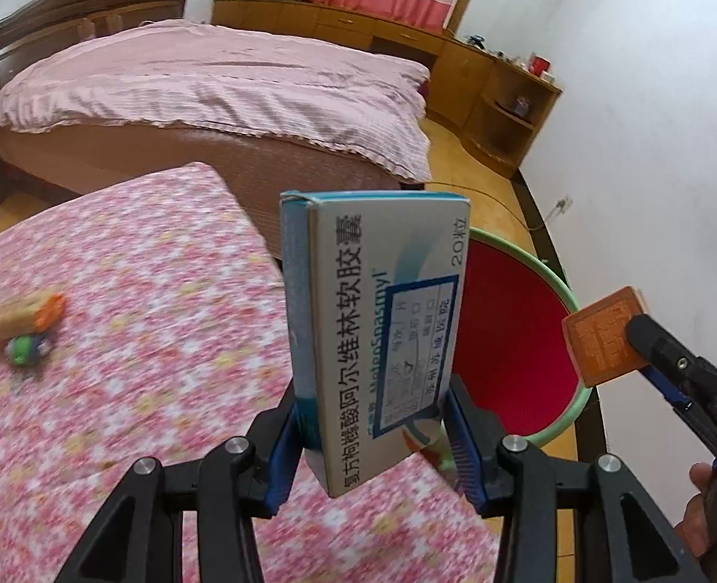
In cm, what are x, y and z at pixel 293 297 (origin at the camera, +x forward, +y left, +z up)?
(7.5, 1.5, -0.1)

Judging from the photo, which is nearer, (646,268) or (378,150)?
(378,150)

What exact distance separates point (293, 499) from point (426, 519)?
77 mm

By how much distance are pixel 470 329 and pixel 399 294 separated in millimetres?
358

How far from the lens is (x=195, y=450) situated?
0.508 feet

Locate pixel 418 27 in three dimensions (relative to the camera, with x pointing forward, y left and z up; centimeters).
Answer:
(230.7, -51.2, 248.5)

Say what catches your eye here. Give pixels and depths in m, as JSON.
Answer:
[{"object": "white-and-teal cardboard medicine box", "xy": [379, 328], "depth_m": 0.080}, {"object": "pink floral-clothed table", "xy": [117, 372], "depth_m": 0.168}]

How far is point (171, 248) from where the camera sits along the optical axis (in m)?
0.245

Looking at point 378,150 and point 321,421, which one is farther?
point 378,150

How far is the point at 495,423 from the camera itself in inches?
3.32

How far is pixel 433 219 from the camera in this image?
0.079 m

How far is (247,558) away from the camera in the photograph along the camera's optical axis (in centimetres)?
4.4

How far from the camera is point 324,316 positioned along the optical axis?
0.071 metres

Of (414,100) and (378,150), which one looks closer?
(378,150)

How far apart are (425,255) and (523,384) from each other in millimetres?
316

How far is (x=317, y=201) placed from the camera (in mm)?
63

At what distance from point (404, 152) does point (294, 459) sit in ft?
2.341

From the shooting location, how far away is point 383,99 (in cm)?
75.6
